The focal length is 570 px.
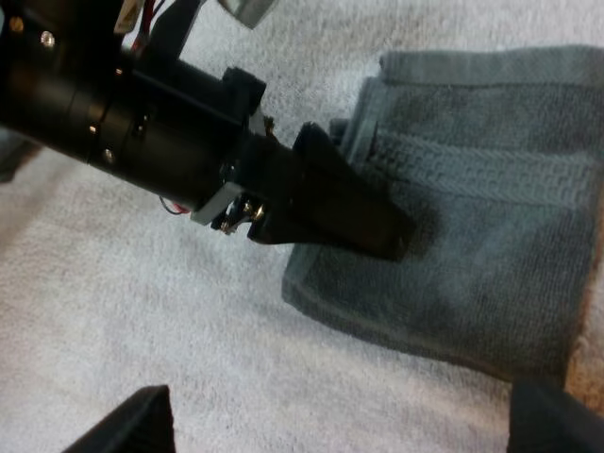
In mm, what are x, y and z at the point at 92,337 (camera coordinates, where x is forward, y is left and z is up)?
(417, 155, -73)

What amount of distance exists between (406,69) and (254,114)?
0.132 meters

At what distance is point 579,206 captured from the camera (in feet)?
0.934

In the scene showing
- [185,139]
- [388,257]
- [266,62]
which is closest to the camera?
[185,139]

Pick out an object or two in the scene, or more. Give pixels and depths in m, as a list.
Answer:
- towel (492,236): 0.298 m

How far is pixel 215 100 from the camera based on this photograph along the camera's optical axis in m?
0.233

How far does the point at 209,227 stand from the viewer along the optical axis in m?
0.389

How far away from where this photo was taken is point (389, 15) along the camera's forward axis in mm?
355

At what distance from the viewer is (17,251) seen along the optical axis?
46.7 cm

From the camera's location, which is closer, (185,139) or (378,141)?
(185,139)

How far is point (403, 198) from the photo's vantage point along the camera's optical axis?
32.4cm

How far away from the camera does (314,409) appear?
332mm

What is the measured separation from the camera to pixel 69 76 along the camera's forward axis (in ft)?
0.693

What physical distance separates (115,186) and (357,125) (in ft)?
0.652

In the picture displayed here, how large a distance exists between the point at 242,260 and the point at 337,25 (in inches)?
6.45

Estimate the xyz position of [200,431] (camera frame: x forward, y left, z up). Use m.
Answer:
(0.365, 0.068, -0.124)

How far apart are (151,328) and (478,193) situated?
234 mm

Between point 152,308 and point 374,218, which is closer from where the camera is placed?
point 374,218
